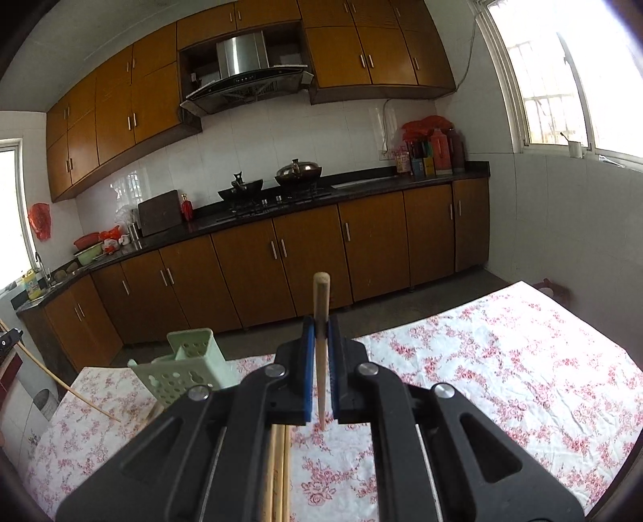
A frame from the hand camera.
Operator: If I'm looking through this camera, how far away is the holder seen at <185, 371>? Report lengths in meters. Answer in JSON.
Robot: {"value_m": 0.25}
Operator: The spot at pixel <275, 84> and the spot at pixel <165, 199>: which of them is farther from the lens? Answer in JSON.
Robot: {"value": "spot at pixel <165, 199>"}
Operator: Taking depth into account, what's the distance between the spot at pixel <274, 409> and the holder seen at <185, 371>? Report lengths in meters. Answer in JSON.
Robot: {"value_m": 0.25}
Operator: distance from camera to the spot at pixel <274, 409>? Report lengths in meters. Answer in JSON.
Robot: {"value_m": 0.07}
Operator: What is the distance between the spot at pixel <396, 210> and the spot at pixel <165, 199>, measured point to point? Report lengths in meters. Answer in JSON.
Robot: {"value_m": 1.72}
